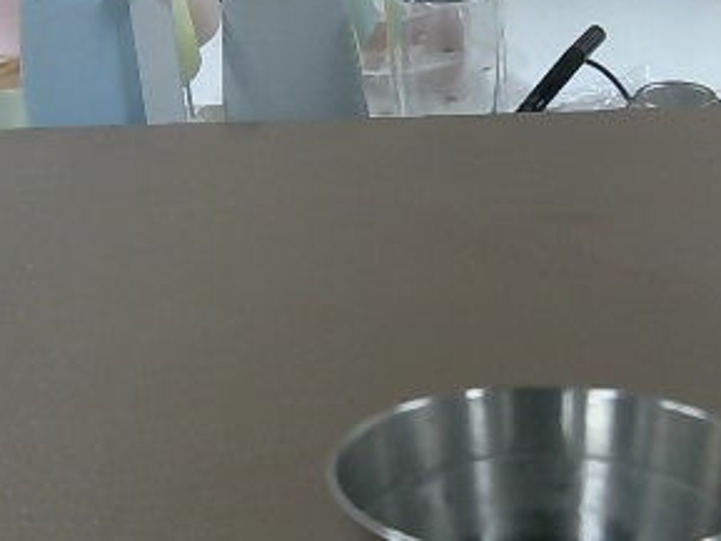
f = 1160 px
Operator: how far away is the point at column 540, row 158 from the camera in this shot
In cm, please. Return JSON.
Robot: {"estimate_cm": 47.9}
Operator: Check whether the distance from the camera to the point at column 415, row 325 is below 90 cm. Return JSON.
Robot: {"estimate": true}
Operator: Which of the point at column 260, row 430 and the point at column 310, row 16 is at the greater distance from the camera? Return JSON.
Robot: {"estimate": "point at column 310, row 16"}
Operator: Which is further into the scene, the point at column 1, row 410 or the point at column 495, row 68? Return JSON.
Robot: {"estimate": "point at column 495, row 68"}
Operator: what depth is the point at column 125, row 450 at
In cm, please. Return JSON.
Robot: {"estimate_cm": 32.8}
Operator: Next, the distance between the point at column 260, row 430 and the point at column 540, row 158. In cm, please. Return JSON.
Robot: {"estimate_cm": 20.3}
